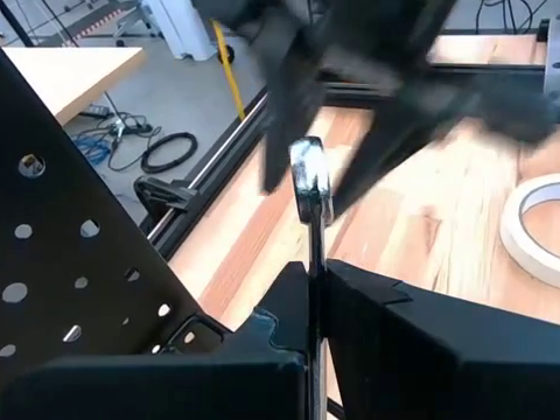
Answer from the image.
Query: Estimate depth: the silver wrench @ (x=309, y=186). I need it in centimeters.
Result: about 9.1 centimeters
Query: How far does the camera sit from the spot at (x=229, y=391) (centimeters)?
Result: about 3.3 centimeters
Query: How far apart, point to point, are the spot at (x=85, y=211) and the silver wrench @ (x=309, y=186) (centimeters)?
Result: about 13.4 centimeters
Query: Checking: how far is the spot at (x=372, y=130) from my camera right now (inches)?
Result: about 6.8 inches
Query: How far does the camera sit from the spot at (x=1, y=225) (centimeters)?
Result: about 15.3 centimeters
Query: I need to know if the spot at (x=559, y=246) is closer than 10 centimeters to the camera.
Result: no
